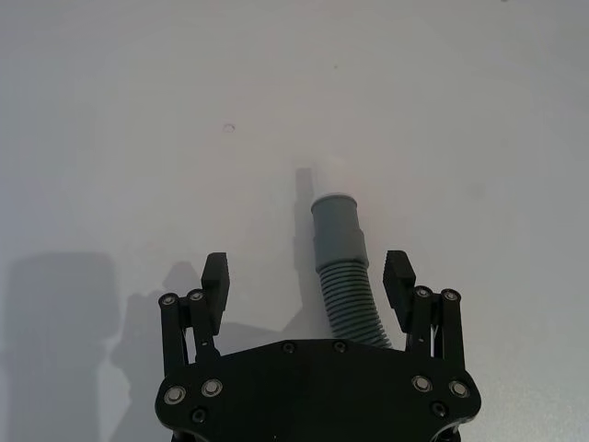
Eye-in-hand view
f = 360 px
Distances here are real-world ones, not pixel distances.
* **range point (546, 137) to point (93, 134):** 28.7 cm.
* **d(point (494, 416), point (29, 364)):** 22.6 cm.
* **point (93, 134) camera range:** 22.2 cm.
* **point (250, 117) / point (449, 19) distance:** 16.7 cm.
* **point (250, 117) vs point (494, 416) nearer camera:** Point (494, 416).
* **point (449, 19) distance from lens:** 26.4 cm.
